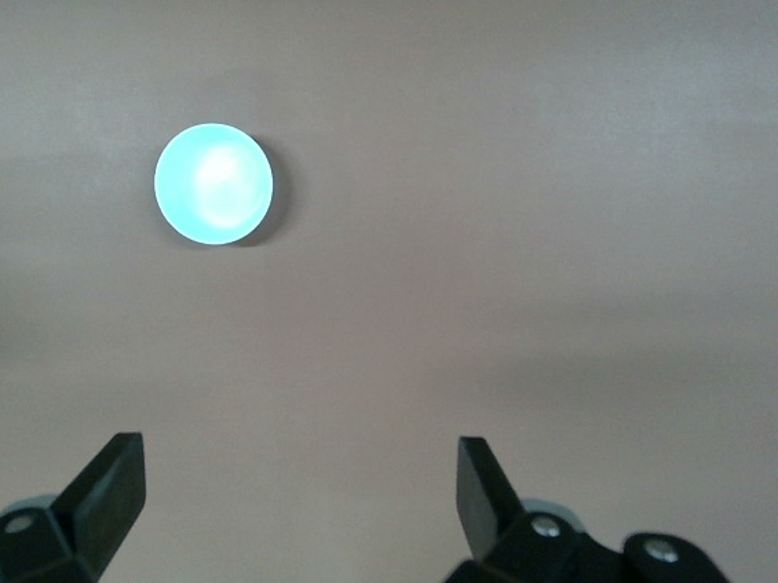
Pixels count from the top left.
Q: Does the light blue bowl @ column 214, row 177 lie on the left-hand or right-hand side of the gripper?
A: left
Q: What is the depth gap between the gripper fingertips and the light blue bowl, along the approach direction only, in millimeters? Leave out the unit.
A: 413
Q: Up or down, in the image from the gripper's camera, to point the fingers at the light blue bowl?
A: up
